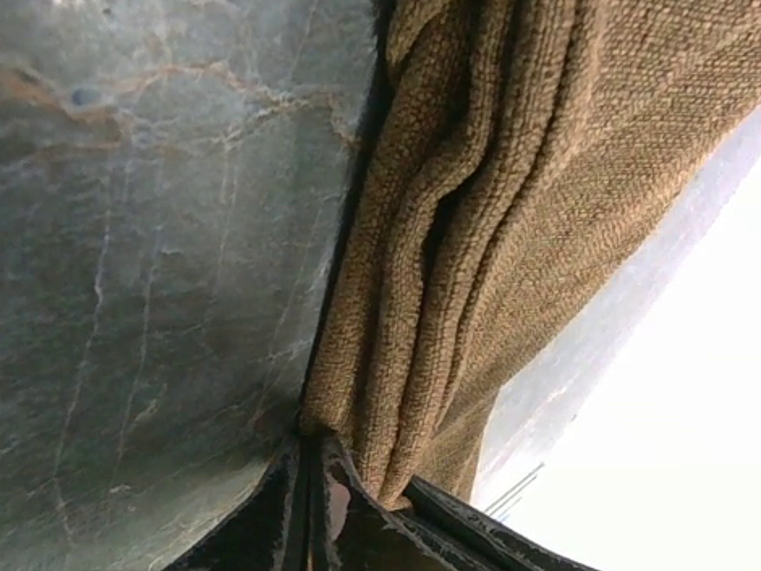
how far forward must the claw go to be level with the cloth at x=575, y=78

0.3 inches

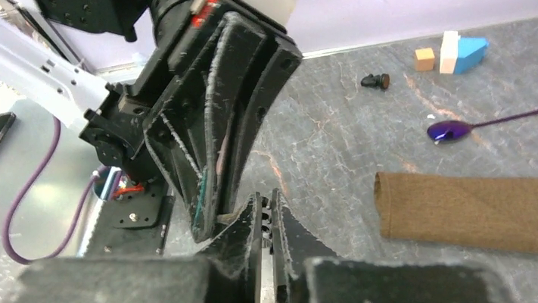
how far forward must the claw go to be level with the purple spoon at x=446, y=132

9.0 inches

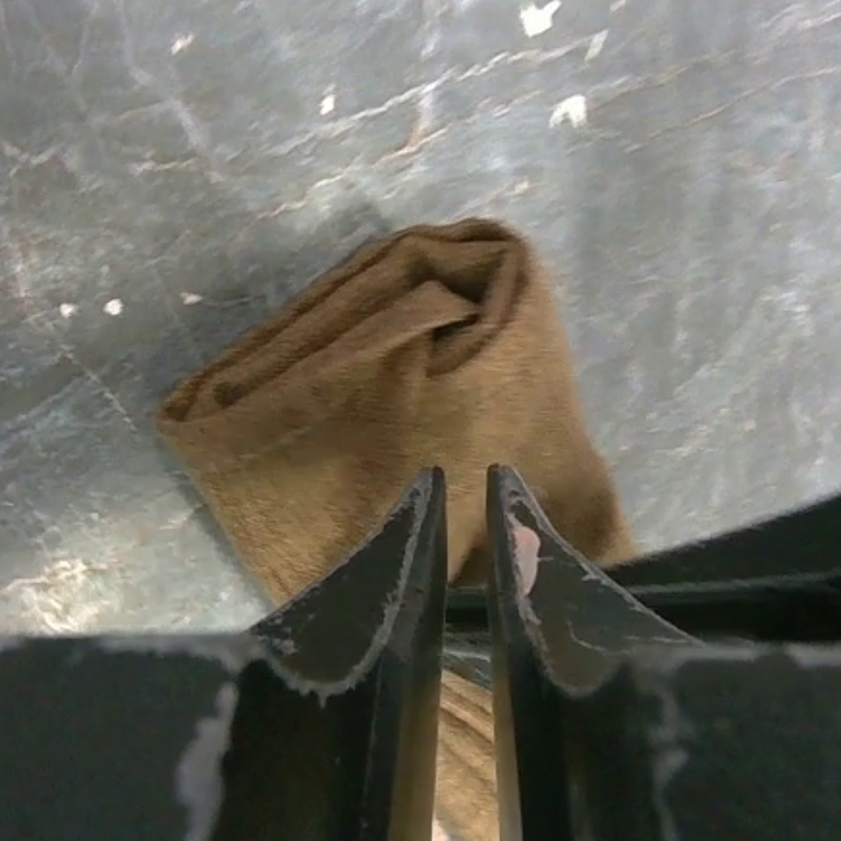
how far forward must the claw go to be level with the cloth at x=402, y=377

0.8 inches

